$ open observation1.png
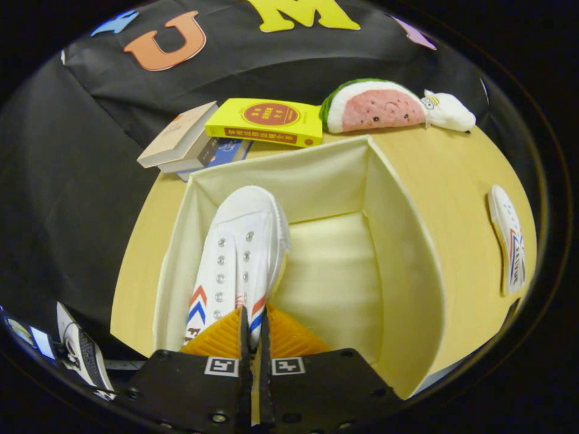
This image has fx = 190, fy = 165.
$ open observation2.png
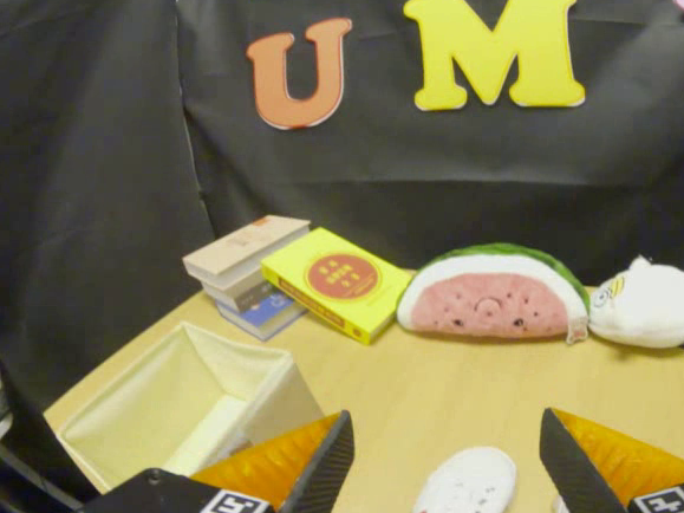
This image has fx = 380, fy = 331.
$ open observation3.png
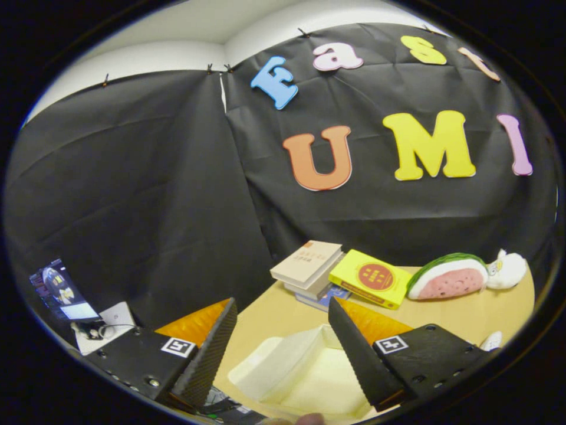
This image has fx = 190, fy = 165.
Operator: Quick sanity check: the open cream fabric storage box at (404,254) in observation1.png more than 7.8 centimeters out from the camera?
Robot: Yes.
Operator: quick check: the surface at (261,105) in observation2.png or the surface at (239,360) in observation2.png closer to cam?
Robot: Closer: the surface at (239,360) in observation2.png
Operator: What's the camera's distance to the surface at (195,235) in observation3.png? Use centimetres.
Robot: The camera is 86.6 centimeters from the surface at (195,235) in observation3.png.
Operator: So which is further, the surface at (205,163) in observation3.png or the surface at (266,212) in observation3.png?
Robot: The farther one is the surface at (266,212) in observation3.png.
